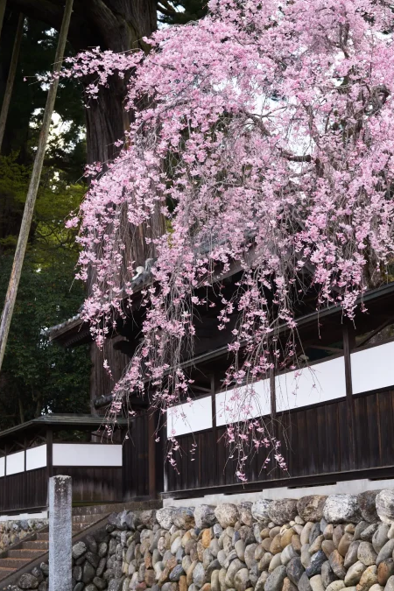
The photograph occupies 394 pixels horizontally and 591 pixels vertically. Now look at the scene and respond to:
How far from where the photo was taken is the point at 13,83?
23.6 m

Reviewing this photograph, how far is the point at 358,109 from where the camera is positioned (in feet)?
31.9

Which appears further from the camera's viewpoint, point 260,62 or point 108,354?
point 108,354

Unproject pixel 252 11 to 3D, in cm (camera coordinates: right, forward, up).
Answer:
(67, 1033, 344)

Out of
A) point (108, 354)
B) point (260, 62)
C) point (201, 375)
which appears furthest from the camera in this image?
point (108, 354)

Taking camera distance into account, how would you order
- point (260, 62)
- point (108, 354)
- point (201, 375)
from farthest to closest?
point (108, 354), point (201, 375), point (260, 62)

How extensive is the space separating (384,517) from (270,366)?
9.24ft

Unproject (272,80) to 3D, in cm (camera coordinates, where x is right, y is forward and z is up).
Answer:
(86, 966, 244)

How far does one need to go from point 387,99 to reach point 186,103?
2261mm

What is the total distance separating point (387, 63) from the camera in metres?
9.09

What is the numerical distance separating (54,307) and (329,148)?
11.9 metres

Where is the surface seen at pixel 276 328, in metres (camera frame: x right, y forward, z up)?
(0.91, 9.73, -0.38)

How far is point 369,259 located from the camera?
10439 millimetres

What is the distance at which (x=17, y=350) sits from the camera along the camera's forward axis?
19.9 metres

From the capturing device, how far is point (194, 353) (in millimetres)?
13762

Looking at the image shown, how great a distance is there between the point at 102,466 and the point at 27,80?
42.2ft

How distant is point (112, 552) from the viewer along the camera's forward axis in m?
13.6

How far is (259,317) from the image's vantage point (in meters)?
10.4

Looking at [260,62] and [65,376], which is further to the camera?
[65,376]

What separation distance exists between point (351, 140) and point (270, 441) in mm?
3686

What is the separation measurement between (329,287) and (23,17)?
14657 mm

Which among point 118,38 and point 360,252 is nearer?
point 360,252

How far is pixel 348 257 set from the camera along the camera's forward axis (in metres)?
9.76
